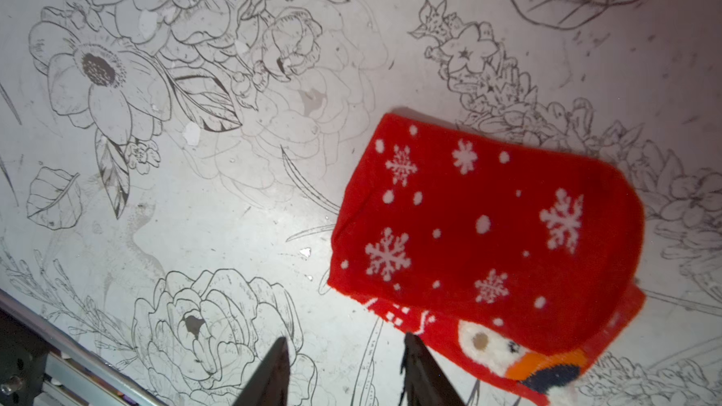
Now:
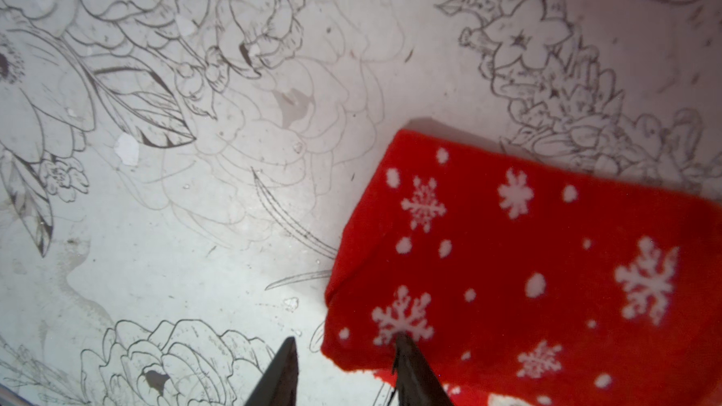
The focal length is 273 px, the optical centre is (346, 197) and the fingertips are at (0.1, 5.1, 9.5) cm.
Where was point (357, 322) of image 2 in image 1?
[354, 255]
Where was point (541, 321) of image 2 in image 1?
[489, 253]
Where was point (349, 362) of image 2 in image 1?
[348, 287]
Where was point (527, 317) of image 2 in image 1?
[478, 249]
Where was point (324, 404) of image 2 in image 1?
[329, 343]
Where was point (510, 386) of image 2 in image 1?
[472, 311]
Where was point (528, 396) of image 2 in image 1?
[486, 320]
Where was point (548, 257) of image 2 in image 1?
[491, 203]
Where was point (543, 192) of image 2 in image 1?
[484, 156]
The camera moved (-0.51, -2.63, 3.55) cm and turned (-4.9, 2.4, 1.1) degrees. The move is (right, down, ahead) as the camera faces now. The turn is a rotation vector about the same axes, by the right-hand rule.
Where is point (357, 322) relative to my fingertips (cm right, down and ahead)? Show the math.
In image 1: (354, 255)
Lens distortion: small
Without the rotation = (354, 255) rotated by (4.9, -2.4, -1.1) degrees = (343, 231)
Shift in y = 231 - 322 = -91 px
Pixels from centre = 231 - 197 = 34 px
Depth = (focal length * move down - pixels from centre * move ahead) / shift = (273 * (-2.63) - 34 * 3.55) / (-91) = (-717.99 - 120.7) / (-91) = -838.69 / (-91) = 9.2 cm
Right of the camera ≈ 0.4 cm
Down from the camera ≈ 3.9 cm
From the fingertips = (right, down, depth) - fingertips = (0.4, 3.9, 9.2) - (0.1, 5.1, 9.5) = (0.3, -1.2, -0.3) cm
Between the fingers? maybe
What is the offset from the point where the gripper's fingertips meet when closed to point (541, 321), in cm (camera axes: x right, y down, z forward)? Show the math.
In image 1: (489, 253)
Lens distortion: small
Without the rotation = (489, 253) rotated by (4.9, -2.4, -1.1) degrees = (474, 226)
Shift in y = 226 - 321 = -95 px
Pixels from centre = 226 - 197 = 29 px
Depth = (focal length * move down - pixels from centre * move ahead) / shift = (273 * (-2.63) - 29 * 3.55) / (-95) = (-717.99 - 102.95) / (-95) = -820.94 / (-95) = 8.6 cm
Right of the camera ≈ 6.2 cm
Down from the camera ≈ 3.7 cm
From the fingertips = (right, down, depth) - fingertips = (6.2, 3.7, 8.6) - (0.1, 5.1, 9.5) = (6.1, -1.4, -0.9) cm
Between the fingers? no
